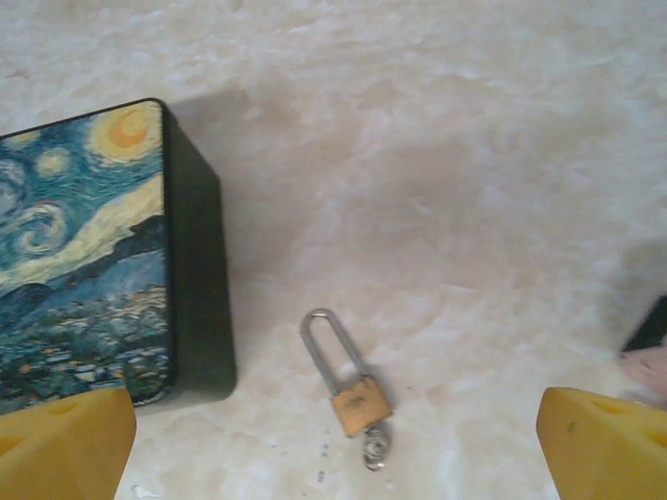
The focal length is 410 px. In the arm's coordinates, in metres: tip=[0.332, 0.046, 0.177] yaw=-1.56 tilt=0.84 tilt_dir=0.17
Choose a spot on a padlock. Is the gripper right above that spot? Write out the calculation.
Padlock: pixel (362, 405)
Going straight down, the gripper lands at: (380, 412)
Gap right in the image ≈ -0.011 m
Gap up in the image ≈ 0.003 m
Image right, in the arm's axes = (cos(yaw), sin(yaw)) = (cos(-1.56), sin(-1.56)) = (0.011, -1.000)
Image up, in the arm's axes = (-sin(yaw), cos(yaw)) = (1.000, 0.011)
Move = gap right · image right + gap up · image up = -0.011 · (0.011, -1.000) + 0.003 · (1.000, 0.011) = (0.003, 0.011) m
New position = tip + move = (0.332, 0.046) + (0.003, 0.011) = (0.335, 0.057) m
Length of the move = √(0.003² + 0.011²) = 0.011 m
Lined up (within 0.02 m)? 0.011 < 0.02, so yes
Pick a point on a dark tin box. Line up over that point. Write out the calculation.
Dark tin box: pixel (115, 292)
Going straight down, the gripper lands at: (380, 412)
Gap right in the image ≈ -0.126 m
Gap up in the image ≈ 0.057 m
Image right, in the arm's axes = (cos(yaw), sin(yaw)) = (cos(-1.56), sin(-1.56)) = (0.011, -1.000)
Image up, in the arm's axes = (-sin(yaw), cos(yaw)) = (1.000, 0.011)
Move = gap right · image right + gap up · image up = -0.126 · (0.011, -1.000) + 0.057 · (1.000, 0.011) = (0.056, 0.127) m
New position = tip + move = (0.332, 0.046) + (0.056, 0.127) = (0.388, 0.173) m
Length of the move = √(0.056² + 0.127²) = 0.139 m
Already lined up (within 0.02 m)? 0.139 ≥ 0.02, so no
